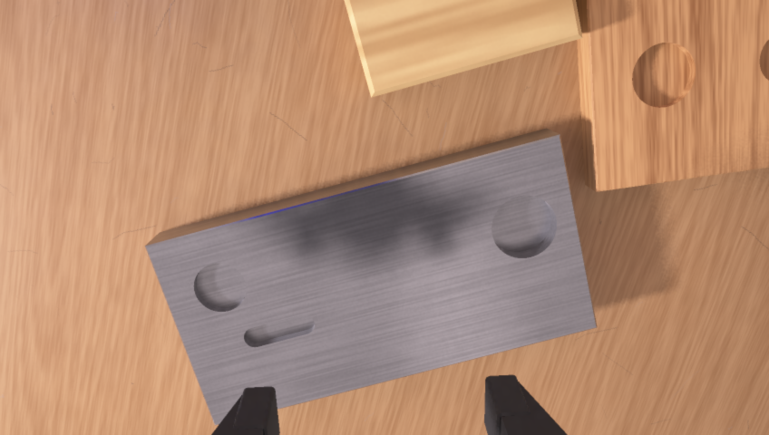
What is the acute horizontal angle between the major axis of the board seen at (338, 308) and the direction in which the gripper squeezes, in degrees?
roughly 13 degrees
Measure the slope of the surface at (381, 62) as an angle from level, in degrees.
roughly 0 degrees
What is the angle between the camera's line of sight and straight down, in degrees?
roughly 15 degrees
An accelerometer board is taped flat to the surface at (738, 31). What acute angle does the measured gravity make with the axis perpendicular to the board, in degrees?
roughly 0 degrees
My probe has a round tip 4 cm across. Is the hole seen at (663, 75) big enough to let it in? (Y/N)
N
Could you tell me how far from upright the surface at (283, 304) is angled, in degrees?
roughly 90 degrees
